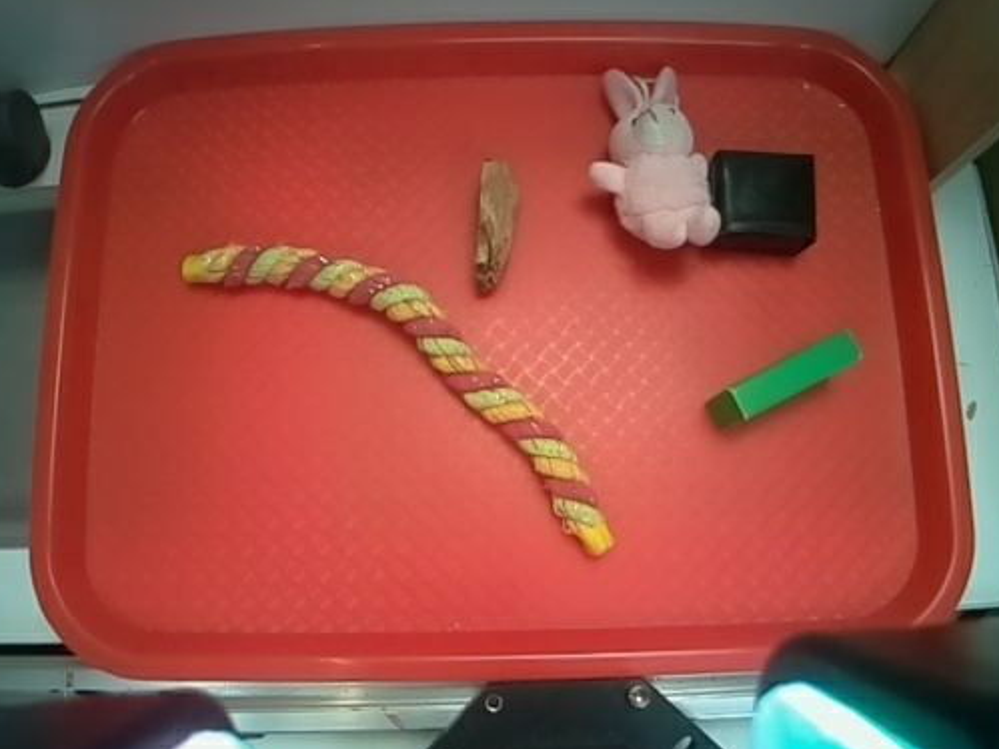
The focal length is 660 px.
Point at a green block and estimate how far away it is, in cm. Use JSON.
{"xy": [785, 377], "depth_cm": 27.8}
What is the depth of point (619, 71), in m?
0.304
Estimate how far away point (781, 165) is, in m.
0.290
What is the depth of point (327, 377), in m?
0.289
